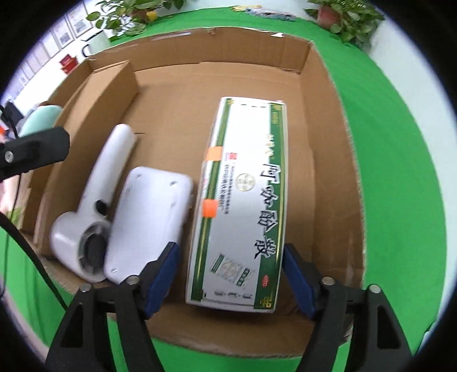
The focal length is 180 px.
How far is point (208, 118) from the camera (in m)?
0.18
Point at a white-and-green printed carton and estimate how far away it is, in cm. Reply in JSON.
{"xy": [235, 259], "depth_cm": 9.9}
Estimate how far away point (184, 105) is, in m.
0.19
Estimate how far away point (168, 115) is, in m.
0.18
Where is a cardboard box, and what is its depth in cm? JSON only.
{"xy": [180, 74], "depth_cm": 21.5}
